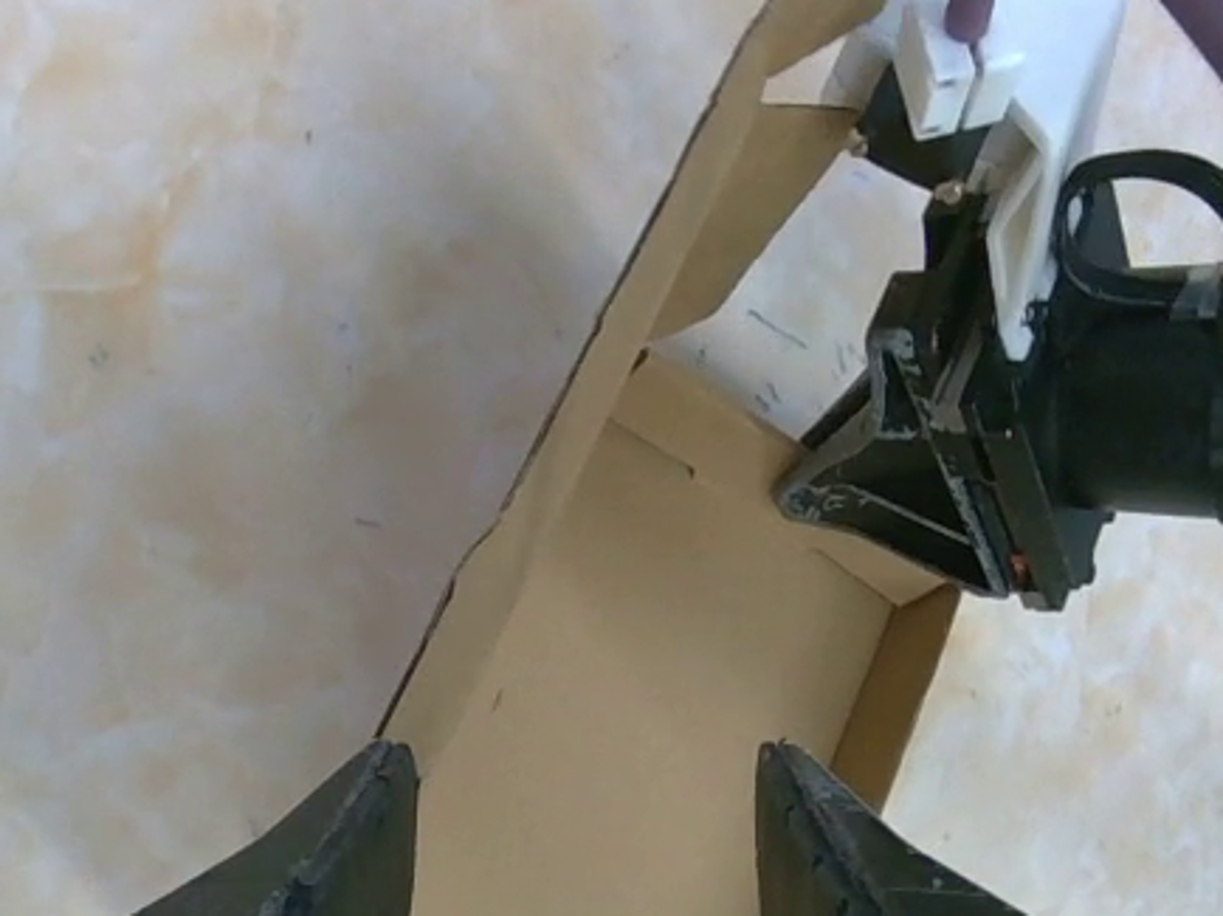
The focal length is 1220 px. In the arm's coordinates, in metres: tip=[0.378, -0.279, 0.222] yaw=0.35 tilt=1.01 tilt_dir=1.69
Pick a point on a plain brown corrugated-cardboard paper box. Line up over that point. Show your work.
Plain brown corrugated-cardboard paper box: pixel (666, 632)
Spot straight below the gripper: (334, 755)
Offset right in the image ≈ 0.102 m
Offset up in the image ≈ 0.038 m
Image right, in the arm's axes = (cos(yaw), sin(yaw)) = (cos(0.35), sin(0.35)) = (0.939, 0.343)
Image up, in the arm's axes = (-sin(yaw), cos(yaw)) = (-0.343, 0.939)
Move = offset right * image right + offset up * image up = 0.102 * (0.939, 0.343) + 0.038 * (-0.343, 0.939) = (0.083, 0.071) m
New position = tip + move = (0.378, -0.279) + (0.083, 0.071) = (0.461, -0.208) m
Length of the move = sqrt(0.083^2 + 0.071^2) = 0.109 m
Already lined up (within 0.02 m)? 0.109 >= 0.02, so no
